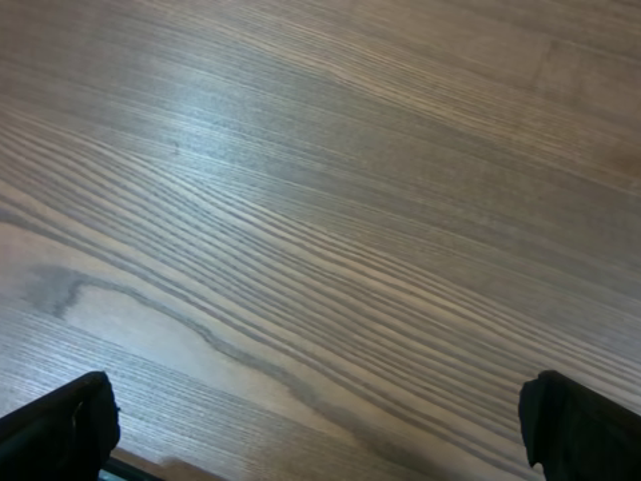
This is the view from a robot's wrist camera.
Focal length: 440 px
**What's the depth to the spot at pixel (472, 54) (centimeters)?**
approximately 36.3 cm

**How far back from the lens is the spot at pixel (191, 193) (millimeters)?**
approximately 365 mm

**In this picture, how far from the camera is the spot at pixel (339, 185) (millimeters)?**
approximately 359 mm

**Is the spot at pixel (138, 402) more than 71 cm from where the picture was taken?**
no

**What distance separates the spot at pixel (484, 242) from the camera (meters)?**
approximately 0.348 m

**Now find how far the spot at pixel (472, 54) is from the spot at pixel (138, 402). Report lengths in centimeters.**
approximately 40.1 cm

